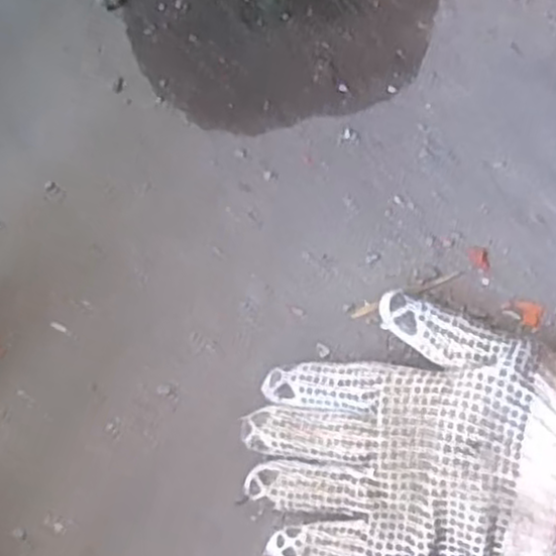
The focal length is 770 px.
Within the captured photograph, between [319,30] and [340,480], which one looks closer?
[340,480]

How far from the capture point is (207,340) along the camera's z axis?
0.40 meters

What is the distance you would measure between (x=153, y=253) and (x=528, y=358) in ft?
0.64

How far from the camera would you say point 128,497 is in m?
0.38

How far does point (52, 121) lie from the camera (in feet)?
1.40

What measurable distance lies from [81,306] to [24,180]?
7.6 cm

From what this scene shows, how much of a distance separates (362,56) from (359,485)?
0.750ft

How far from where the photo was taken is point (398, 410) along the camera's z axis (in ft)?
1.14

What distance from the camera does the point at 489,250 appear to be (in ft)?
1.28

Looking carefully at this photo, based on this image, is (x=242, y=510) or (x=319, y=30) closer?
(x=242, y=510)

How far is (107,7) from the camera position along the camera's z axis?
0.43m

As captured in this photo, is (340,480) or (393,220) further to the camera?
(393,220)

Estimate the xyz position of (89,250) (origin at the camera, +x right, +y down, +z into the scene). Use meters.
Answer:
(-0.097, -0.013, 0.410)

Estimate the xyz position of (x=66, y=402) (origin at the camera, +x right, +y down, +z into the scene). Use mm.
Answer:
(-106, 63, 394)

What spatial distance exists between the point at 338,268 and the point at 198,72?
0.13 meters

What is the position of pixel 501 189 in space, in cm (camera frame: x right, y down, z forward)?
(11.7, -4.6, 39.8)

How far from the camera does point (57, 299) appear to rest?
1.328 ft

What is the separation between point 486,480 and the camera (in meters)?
0.33

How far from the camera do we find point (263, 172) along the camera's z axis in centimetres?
41.2

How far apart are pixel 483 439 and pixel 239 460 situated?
0.12 metres

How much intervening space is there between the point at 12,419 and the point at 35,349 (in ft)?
0.12
